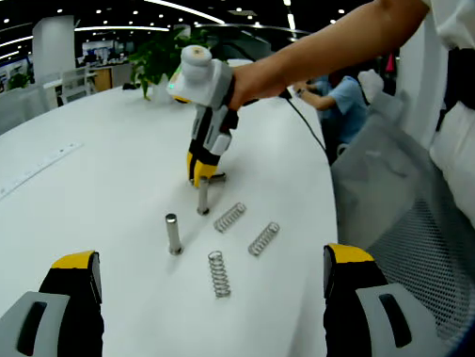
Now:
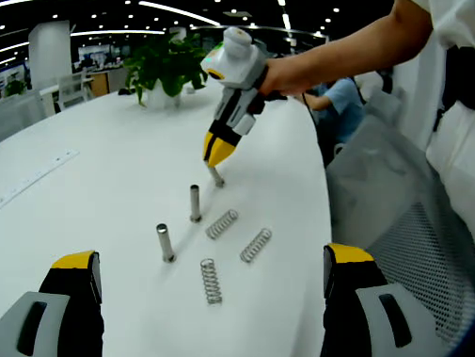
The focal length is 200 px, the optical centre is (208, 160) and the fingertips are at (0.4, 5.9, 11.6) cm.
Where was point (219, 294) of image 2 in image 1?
[227, 287]
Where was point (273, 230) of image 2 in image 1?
[280, 224]
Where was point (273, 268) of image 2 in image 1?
[278, 264]
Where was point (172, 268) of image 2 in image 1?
[179, 261]
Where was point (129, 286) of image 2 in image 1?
[133, 280]
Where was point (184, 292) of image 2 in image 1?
[191, 285]
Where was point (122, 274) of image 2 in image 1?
[127, 267]
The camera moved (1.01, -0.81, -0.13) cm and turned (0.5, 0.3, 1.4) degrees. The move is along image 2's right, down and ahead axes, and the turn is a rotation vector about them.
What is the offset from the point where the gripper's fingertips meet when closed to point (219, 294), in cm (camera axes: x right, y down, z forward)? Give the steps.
In image 1: (227, 287)
Lens distortion: too large to triangulate
Estimated depth ≈ 17.9 cm
Right of the camera ≈ 1.2 cm
Down from the camera ≈ 14.4 cm
From the fingertips = (right, down, depth) - fingertips = (1.2, 14.4, 17.9) - (0.4, 5.9, 11.6) = (0.8, 8.5, 6.3) cm
Would the fingertips close on that exact spot? no
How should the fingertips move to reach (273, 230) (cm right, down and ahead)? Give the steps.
In image 1: (280, 224)
Lens distortion: small
Without the rotation = (280, 224) rotated by (-0.5, -0.3, -1.4) degrees = (281, 224)
Disparity in x = 281 - 273 = 8 px, too small to triangulate
Estimated depth ≈ 25.9 cm
Right of the camera ≈ 9.1 cm
Down from the camera ≈ 9.9 cm
From the fingertips = (right, down, depth) - fingertips = (9.1, 9.9, 25.9) - (0.4, 5.9, 11.6) = (8.7, 4.0, 14.3) cm
Would the fingertips close on that exact spot? no
